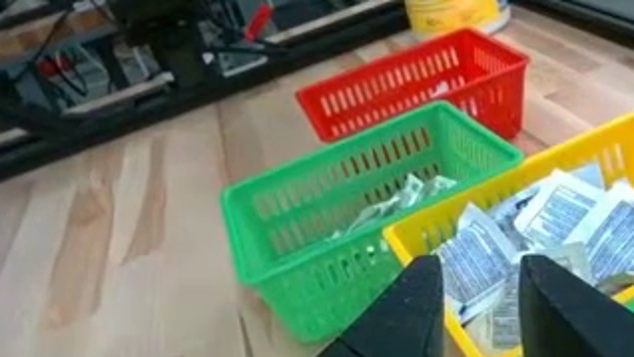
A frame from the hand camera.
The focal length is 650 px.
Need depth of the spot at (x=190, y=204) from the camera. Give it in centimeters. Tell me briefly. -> Relative to the camera, the spot at (x=190, y=204) sits at a depth of 52.7 cm.
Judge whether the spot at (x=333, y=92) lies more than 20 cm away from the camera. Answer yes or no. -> yes
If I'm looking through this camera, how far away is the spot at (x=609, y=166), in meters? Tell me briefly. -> The distance from the camera to the spot at (x=609, y=166) is 0.304 m.
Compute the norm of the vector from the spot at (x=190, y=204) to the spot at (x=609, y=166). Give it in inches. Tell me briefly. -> A string stretched from the spot at (x=190, y=204) to the spot at (x=609, y=166) would measure 12.9 in.
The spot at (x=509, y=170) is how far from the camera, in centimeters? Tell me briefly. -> Seen from the camera, the spot at (x=509, y=170) lies at a depth of 29.4 cm.
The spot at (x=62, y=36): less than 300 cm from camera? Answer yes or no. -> yes
